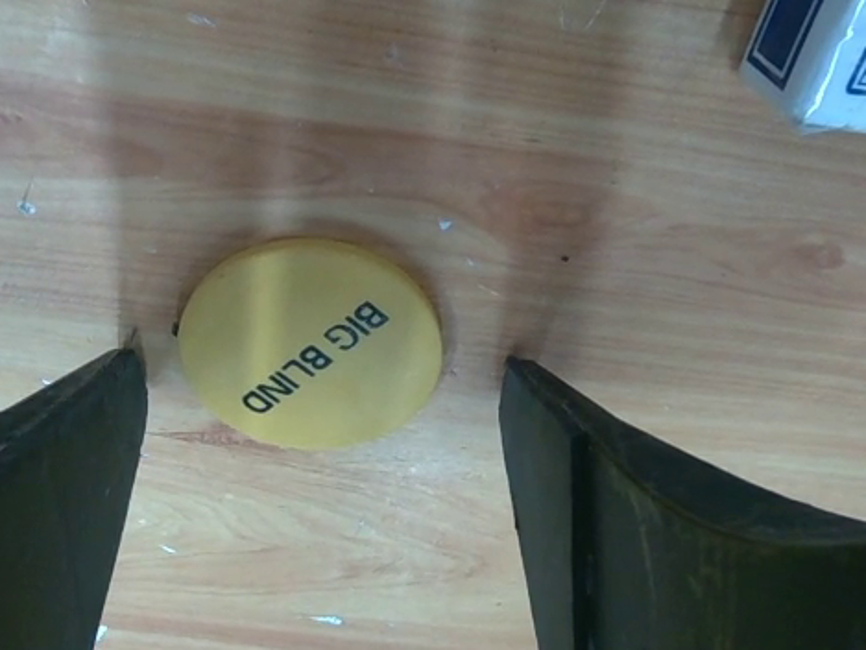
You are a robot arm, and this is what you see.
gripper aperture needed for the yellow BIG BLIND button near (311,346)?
4.7 centimetres.
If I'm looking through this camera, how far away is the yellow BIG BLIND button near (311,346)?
14.1 centimetres.
